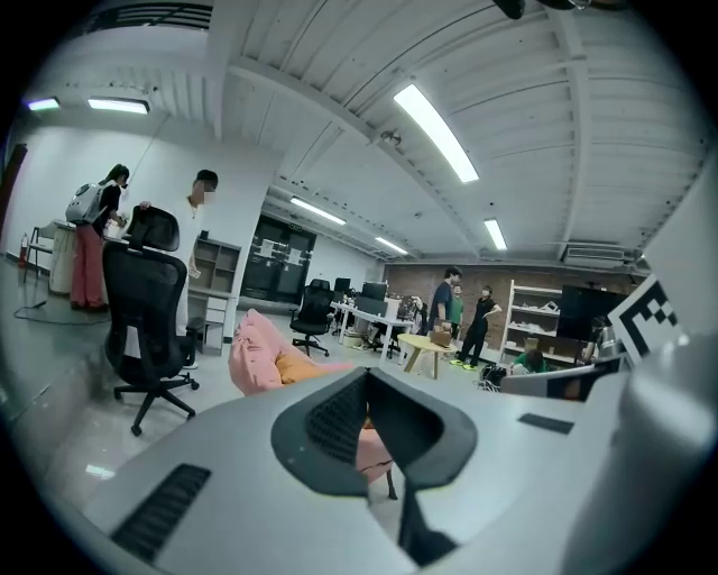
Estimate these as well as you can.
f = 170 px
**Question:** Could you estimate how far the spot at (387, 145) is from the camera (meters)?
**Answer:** 1.632 m

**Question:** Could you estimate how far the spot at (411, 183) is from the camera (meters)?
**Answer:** 2.312 m

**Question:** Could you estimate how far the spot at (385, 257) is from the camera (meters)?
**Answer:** 5.835 m

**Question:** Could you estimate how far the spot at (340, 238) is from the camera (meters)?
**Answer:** 4.997 m

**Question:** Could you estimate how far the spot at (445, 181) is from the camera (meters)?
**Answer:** 2.051 m

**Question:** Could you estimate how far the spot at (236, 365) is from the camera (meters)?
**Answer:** 0.324 m

